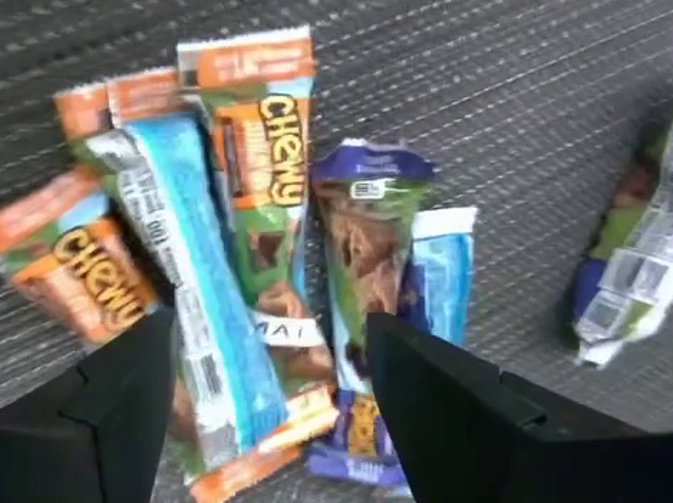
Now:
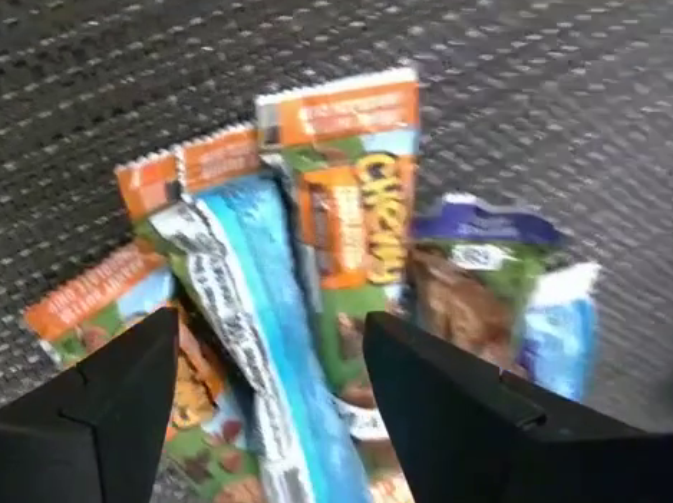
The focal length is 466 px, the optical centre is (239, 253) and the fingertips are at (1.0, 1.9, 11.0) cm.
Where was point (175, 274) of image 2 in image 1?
[109, 192]
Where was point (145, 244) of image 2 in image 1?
[83, 167]
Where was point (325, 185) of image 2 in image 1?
[235, 119]
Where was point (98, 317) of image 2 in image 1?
[42, 232]
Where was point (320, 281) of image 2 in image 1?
[233, 202]
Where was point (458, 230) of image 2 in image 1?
[353, 169]
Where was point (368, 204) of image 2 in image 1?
[271, 136]
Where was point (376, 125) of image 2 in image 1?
[278, 74]
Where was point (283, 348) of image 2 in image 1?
[201, 258]
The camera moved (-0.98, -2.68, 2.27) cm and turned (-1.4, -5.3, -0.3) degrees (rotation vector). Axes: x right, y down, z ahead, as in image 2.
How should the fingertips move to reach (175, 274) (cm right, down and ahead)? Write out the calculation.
In image 1: (109, 192)
Lens distortion: small
Without the rotation = (109, 192) rotated by (1.4, 5.3, 0.3) degrees = (154, 181)
Shift in y = 181 - 274 = -93 px
Pixels from centre = 181 - 253 = -72 px
Depth = (focal length × move down - pixels from centre × move ahead) / shift = (466 × (-2.68) - (-72) × 2.27) / (-93) = (-1248.88 - (-163.44)) / (-93) = -1085.44 / (-93) = 11.7 cm
Right of the camera = (x - centre x) × depth / focal length = (175 - 239) × 11.7 / 466 = -1.6 cm
Down from the camera = (y - centre y) × depth / focal length = (274 - 253) × 11.7 / 466 = 0.5 cm
From the fingertips = (right, down, depth) - fingertips = (-1.6, 0.5, 11.7) - (1.0, 1.9, 11.0) = (-2.6, -1.4, 0.7) cm
Between the fingers? maybe
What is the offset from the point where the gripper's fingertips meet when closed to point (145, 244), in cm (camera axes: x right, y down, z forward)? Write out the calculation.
In image 1: (83, 167)
Lens distortion: small
Without the rotation = (83, 167) rotated by (1.4, 5.3, 0.3) degrees = (129, 157)
Shift in y = 157 - 244 = -87 px
Pixels from centre = 157 - 253 = -96 px
Depth = (focal length × move down - pixels from centre × move ahead) / shift = (466 × (-2.68) - (-96) × 2.27) / (-87) = (-1248.88 - (-217.92)) / (-87) = -1030.96 / (-87) = 11.9 cm
Right of the camera = (x - centre x) × depth / focal length = (145 - 239) × 11.9 / 466 = -2.4 cm
Down from the camera = (y - centre y) × depth / focal length = (244 - 253) × 11.9 / 466 = -0.2 cm
From the fingertips = (right, down, depth) - fingertips = (-2.4, -0.2, 11.9) - (1.0, 1.9, 11.0) = (-3.4, -2.1, 0.9) cm
Between the fingers? no
